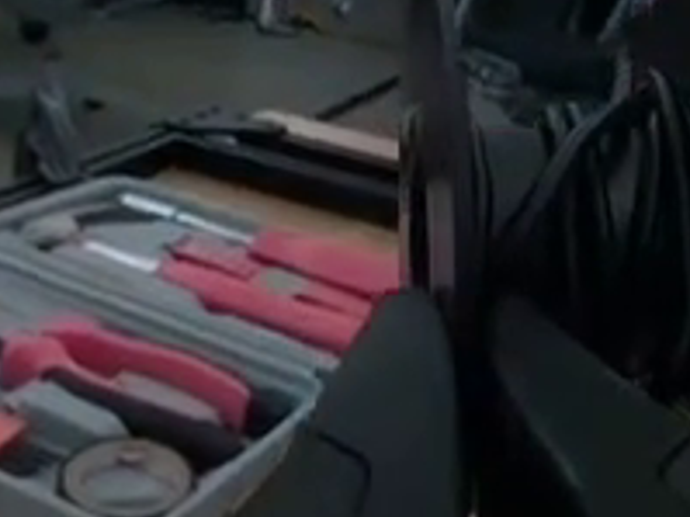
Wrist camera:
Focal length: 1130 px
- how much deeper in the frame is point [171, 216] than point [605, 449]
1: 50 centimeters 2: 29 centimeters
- 1
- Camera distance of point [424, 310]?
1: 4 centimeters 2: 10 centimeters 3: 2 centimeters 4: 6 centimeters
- 2
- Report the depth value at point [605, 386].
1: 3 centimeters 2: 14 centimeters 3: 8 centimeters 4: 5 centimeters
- 3
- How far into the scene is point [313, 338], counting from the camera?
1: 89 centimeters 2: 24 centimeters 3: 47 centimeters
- 3
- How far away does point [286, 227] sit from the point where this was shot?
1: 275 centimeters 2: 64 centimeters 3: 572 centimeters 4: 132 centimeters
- 2
